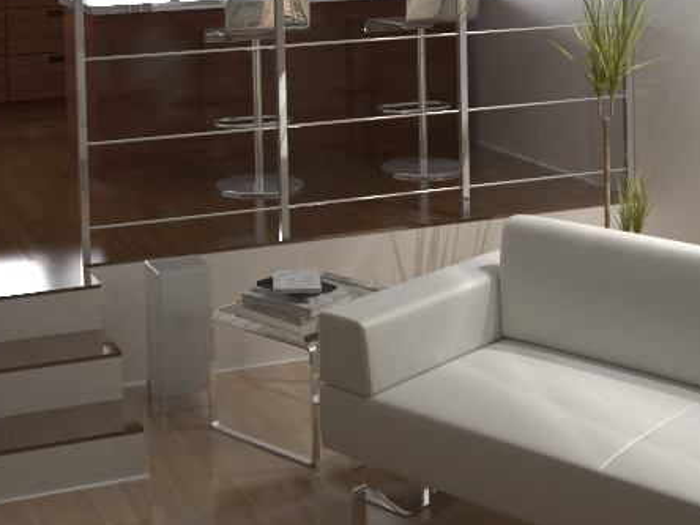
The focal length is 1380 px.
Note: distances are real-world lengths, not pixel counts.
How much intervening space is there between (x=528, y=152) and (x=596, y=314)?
247cm

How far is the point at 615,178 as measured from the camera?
5.94m

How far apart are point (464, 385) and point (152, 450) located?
1.14 meters

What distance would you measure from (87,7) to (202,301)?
1.87 meters

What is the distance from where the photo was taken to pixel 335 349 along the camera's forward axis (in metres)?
3.99

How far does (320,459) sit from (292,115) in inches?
92.7

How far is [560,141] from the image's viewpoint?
6.27 m

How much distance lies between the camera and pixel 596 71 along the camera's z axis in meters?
4.90

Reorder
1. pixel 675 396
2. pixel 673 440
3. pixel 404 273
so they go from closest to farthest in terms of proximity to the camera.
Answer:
pixel 673 440 → pixel 675 396 → pixel 404 273

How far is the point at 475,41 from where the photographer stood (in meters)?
6.83

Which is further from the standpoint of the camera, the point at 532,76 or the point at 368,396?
the point at 532,76

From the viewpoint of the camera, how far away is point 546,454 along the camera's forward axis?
361cm

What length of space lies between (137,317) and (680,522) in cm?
226

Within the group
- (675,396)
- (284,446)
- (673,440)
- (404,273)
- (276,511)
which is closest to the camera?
(673,440)

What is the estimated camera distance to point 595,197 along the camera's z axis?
583cm

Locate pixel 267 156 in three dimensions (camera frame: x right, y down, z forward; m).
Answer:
(-0.38, -0.48, 6.50)

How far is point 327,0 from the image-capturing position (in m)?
6.41

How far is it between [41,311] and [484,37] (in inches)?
116

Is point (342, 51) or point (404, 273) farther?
point (342, 51)

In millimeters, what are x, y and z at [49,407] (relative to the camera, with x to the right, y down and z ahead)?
(-939, 445, 4471)

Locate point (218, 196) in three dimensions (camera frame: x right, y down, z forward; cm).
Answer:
(-55, -27, 591)

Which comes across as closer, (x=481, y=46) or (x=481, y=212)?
(x=481, y=212)

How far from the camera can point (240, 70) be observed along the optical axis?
6.34m
